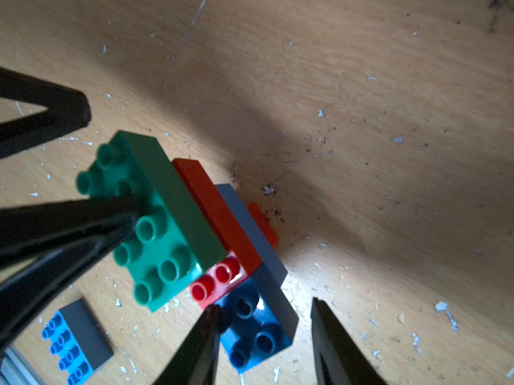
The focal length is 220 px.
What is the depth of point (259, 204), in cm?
15.0
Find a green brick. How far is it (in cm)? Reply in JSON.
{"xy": [174, 247], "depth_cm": 8.4}
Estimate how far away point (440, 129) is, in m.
0.115
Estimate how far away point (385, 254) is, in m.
0.127
